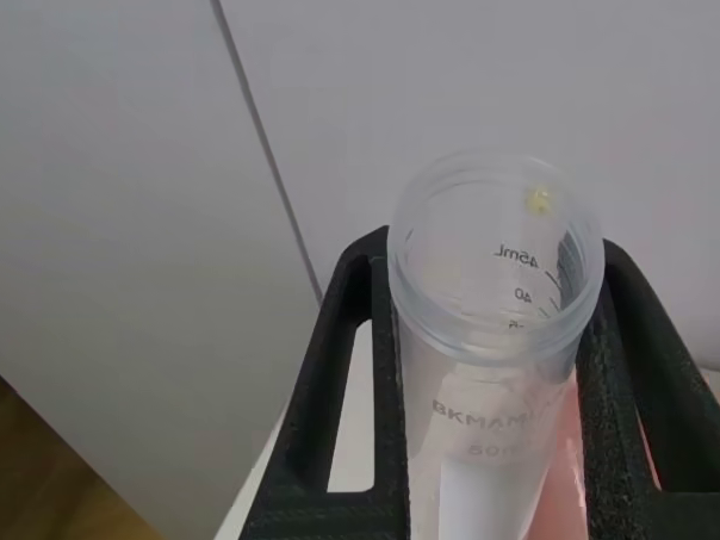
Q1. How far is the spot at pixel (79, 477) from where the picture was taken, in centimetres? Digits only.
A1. 132.0

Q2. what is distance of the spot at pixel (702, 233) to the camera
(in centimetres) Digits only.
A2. 29.0

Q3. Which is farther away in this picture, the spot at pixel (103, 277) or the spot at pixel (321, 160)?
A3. spot at pixel (103, 277)

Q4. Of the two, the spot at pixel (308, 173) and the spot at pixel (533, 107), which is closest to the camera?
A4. spot at pixel (533, 107)

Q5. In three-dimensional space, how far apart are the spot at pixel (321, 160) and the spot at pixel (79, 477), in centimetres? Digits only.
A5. 114.8

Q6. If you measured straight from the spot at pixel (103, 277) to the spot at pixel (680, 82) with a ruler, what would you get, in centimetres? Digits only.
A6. 38.7

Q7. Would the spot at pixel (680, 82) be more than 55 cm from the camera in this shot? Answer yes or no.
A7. No.

